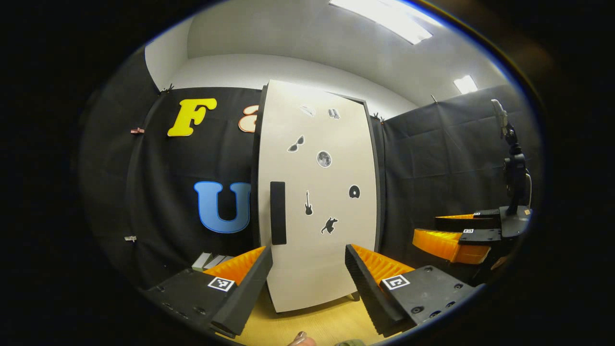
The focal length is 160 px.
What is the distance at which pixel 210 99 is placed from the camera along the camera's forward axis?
2.496 feet

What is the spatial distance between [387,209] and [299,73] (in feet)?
5.648

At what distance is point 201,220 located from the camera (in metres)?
0.640

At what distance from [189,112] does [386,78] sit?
281.1 cm

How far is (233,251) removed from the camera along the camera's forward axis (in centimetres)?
67.3

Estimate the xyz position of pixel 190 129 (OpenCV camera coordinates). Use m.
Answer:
(-0.679, -0.302, 0.681)

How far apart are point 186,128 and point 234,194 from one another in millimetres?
544

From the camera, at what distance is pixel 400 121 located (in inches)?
46.88

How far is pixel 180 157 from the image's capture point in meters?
0.641

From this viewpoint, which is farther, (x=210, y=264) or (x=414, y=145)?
(x=414, y=145)

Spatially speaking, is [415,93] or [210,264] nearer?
[210,264]

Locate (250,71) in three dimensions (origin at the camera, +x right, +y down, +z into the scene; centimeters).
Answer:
(-49.6, -105.8, 102.5)

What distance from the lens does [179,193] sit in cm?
60.9

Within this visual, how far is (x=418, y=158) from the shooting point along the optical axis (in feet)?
3.340

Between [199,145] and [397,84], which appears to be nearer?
[199,145]

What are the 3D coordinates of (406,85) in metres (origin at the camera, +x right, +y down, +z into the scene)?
(1.826, -1.835, 1.877)

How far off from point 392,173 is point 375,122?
603 millimetres

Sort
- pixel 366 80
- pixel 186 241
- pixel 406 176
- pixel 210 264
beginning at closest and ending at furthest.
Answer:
pixel 210 264, pixel 186 241, pixel 406 176, pixel 366 80

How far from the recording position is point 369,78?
6.442ft

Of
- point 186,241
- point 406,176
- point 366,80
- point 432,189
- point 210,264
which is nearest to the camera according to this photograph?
point 210,264

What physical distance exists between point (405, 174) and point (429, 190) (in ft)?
0.889

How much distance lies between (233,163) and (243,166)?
64 millimetres

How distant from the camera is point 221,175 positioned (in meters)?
0.735
